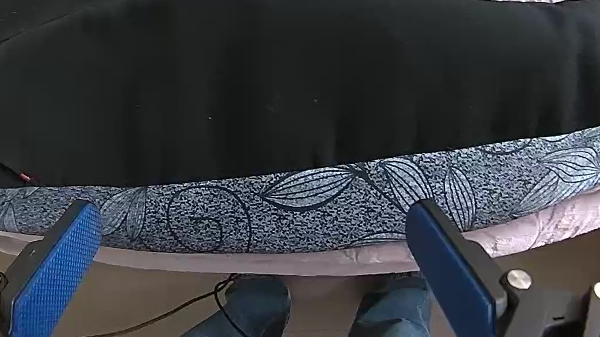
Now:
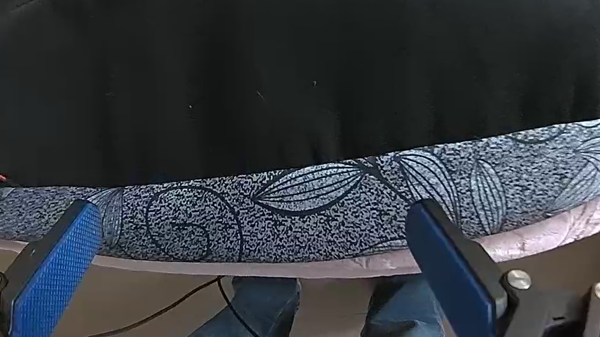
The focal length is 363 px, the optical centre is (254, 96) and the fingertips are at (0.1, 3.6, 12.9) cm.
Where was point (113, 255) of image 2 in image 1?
[133, 248]
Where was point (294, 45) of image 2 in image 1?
[303, 70]
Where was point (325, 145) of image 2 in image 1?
[323, 152]
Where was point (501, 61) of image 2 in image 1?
[475, 86]
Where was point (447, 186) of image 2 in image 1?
[424, 189]
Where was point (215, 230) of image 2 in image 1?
[228, 223]
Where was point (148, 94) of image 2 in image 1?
[175, 107]
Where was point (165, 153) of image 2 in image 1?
[186, 156]
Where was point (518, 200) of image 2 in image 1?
[486, 201]
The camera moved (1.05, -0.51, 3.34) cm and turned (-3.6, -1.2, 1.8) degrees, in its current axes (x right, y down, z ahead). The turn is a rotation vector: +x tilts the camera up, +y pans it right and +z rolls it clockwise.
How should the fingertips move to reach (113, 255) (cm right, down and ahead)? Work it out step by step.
Same point in image 1: (133, 248)
Lens distortion: too large to triangulate
Depth ≈ 18.3 cm
Right of the camera ≈ -8.1 cm
Down from the camera ≈ 9.2 cm
Offset = (right, down, depth) − fingertips = (-8.1, 9.2, 18.3) − (0.1, 3.6, 12.9) = (-8.2, 5.6, 5.4) cm
Between the fingers? no
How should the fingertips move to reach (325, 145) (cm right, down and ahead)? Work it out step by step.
Same point in image 1: (323, 152)
Lens distortion: small
Corrected for the turn = (323, 152) rotated by (3.6, 1.2, -1.8) degrees = (332, 127)
Shift in y = 127 − 145 = -18 px
Pixels from centre = 127 − 96 = 31 px
Depth = (focal length × move down − pixels from centre × move ahead) ÷ shift = (363 × (-0.51) − 31 × 3.34) ÷ (-18) = (-185.13 − 103.54) ÷ (-18) = -288.67 ÷ (-18) = 16.0 cm
Right of the camera = (x − centre x) × depth ÷ focal length = (325 − 254) × 16.0 ÷ 363 = 3.1 cm
Down from the camera = (y − centre y) × depth ÷ focal length = (145 − 96) × 16.0 ÷ 363 = 2.2 cm
Offset = (right, down, depth) − fingertips = (3.1, 2.2, 16.0) − (0.1, 3.6, 12.9) = (3.0, -1.4, 3.1) cm
Between the fingers? no
